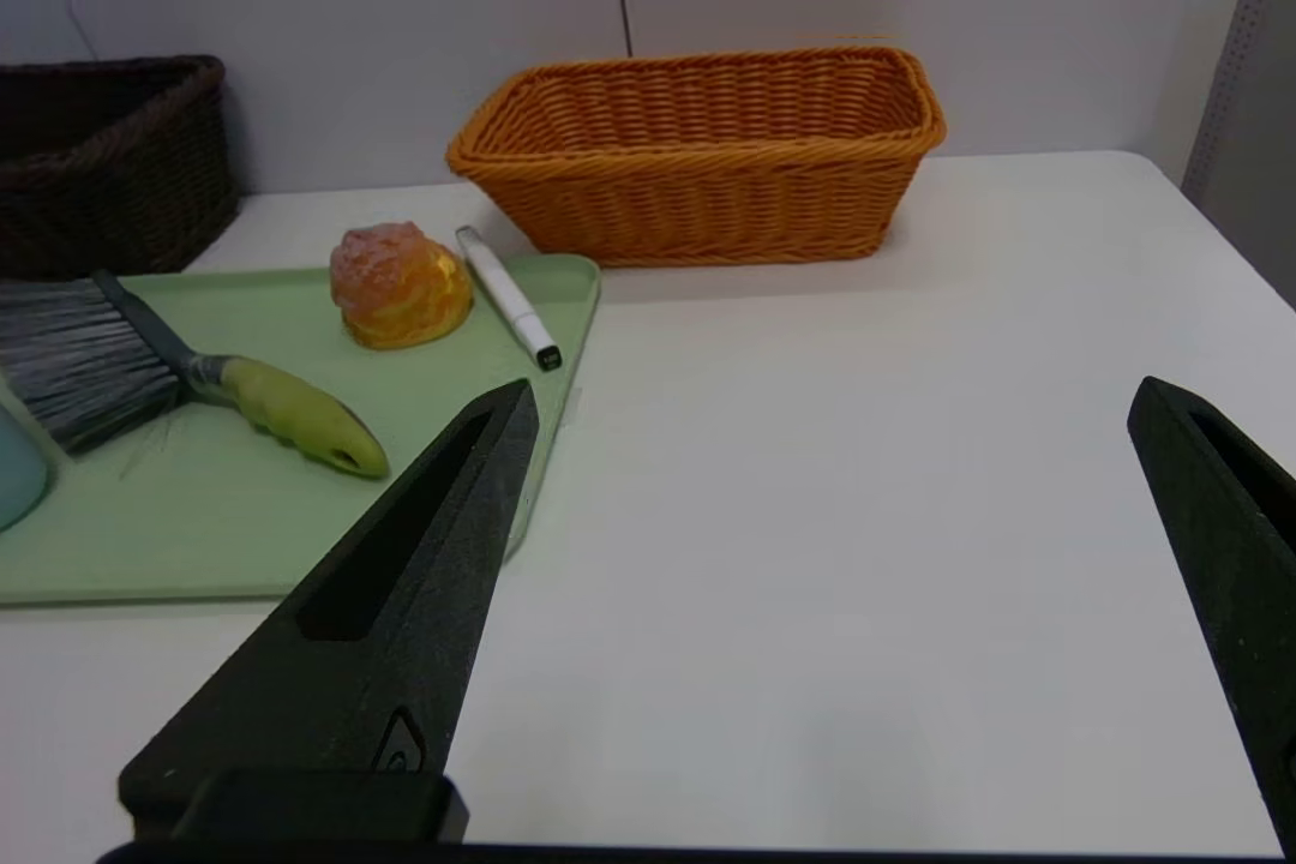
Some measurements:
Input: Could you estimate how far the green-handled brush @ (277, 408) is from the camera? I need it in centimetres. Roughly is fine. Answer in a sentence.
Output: The range from the camera to the green-handled brush @ (277, 408) is 37 cm.
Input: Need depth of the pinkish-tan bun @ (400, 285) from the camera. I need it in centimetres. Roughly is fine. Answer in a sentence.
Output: The pinkish-tan bun @ (400, 285) has a depth from the camera of 43 cm.
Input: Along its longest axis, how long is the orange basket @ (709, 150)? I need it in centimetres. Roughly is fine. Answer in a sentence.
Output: The span of the orange basket @ (709, 150) along its longest direction is 27 cm.
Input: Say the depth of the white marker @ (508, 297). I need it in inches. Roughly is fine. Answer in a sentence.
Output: Looking through the camera, the white marker @ (508, 297) is about 18 in away.
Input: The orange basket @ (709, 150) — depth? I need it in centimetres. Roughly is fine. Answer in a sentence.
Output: Measured from the camera, the orange basket @ (709, 150) is 43 cm away.
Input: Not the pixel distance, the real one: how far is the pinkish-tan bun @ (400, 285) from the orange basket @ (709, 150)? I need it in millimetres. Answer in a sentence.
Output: A straight line from the pinkish-tan bun @ (400, 285) to the orange basket @ (709, 150) would be 186 mm long.
